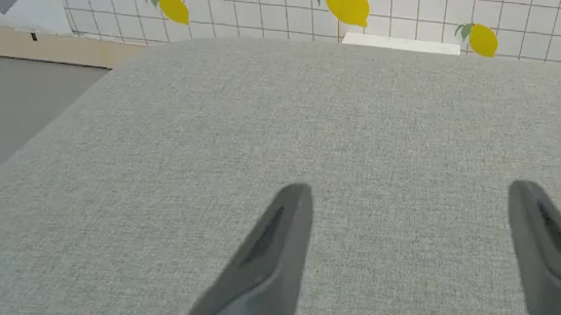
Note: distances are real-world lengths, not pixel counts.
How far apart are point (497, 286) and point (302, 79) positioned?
0.217 metres

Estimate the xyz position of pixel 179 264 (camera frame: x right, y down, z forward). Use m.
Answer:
(-0.047, 0.050, 0.252)

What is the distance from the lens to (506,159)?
27.8 centimetres

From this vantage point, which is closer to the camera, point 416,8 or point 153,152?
point 153,152

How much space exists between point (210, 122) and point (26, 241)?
121 millimetres

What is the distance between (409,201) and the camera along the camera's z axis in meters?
0.260

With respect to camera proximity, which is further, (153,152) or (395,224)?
(153,152)

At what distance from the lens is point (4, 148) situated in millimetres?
938

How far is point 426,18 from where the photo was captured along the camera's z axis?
843mm

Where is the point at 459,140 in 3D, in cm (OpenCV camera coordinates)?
(10.8, -1.1, 29.7)

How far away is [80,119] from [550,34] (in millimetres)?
736

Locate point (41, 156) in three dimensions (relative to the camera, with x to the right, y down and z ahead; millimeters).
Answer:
(-145, -1, 348)

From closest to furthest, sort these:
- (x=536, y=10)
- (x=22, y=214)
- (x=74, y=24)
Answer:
(x=22, y=214)
(x=536, y=10)
(x=74, y=24)

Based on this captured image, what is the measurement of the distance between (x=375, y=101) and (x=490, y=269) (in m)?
0.155

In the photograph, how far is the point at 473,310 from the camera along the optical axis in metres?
0.206

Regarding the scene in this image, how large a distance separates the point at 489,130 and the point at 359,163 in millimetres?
88

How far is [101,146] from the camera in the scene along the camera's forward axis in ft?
1.129

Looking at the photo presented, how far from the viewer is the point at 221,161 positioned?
31.0 centimetres

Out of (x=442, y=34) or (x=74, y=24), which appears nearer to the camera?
(x=442, y=34)

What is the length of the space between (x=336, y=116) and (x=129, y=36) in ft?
2.657

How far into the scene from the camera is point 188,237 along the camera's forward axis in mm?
266

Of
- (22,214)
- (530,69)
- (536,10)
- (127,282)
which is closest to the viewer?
(127,282)

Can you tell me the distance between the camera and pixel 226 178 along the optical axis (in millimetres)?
296
